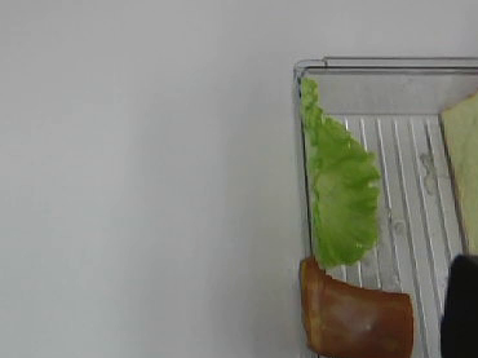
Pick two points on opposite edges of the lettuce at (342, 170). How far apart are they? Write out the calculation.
True size ≈ 4.5 cm
Opposite edges: (308, 174), (375, 167)
Size in pixels = √((375 − 308)² + (174 − 167)²) = 67 px
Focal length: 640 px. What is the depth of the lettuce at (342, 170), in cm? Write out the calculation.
Distance = focal length × true size ÷ size in pixels = 640 × 4.5 ÷ 67 = 43.0 cm
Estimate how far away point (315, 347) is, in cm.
36.2
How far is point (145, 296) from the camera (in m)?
0.382
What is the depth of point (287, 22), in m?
0.477
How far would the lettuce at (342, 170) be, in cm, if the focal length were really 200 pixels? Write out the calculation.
Distance = focal length × true size ÷ size in pixels = 200 × 4.5 ÷ 67 = 13.4 cm
